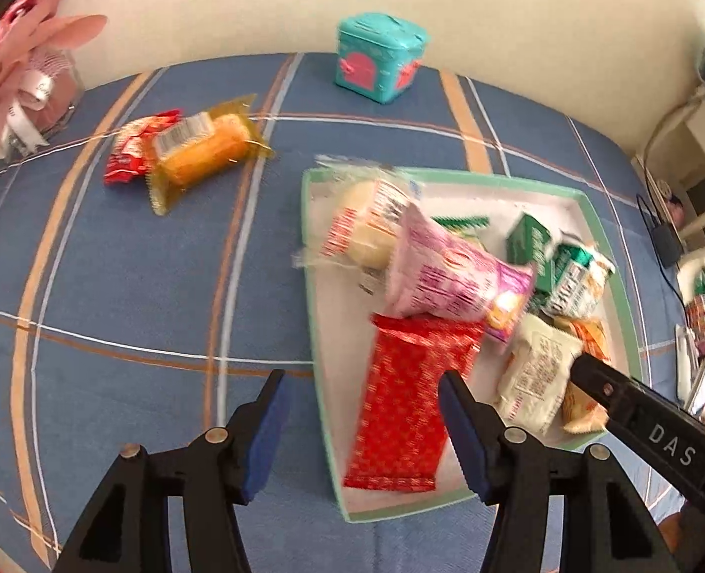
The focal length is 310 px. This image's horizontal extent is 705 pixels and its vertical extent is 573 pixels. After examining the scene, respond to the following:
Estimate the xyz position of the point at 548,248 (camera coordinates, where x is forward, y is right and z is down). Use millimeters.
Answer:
(193, 145, -30)

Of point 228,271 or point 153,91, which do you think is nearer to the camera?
point 228,271

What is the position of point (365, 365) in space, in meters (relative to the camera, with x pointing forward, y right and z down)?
(0.192, 0.009, 0.051)

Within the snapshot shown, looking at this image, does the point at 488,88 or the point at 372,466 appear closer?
the point at 372,466

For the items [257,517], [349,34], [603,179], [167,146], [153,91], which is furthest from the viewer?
[603,179]

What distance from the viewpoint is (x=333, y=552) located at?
0.144 m

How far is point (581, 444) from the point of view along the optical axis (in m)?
0.161

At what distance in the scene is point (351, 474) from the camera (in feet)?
0.525

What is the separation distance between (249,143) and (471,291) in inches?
7.72

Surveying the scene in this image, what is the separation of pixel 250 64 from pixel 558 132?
0.435m

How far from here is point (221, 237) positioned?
0.697ft

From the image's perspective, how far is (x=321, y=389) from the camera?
158mm

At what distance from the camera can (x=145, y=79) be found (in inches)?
11.06

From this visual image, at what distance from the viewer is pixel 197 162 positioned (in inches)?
7.91

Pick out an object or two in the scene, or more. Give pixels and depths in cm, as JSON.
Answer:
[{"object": "orange snack", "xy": [205, 150], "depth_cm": 19.9}, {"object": "red packet", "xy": [404, 404], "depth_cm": 14.9}]

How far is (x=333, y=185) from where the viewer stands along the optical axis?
191 mm

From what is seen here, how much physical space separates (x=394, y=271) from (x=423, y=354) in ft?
0.151

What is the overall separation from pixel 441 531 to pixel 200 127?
13.48 inches
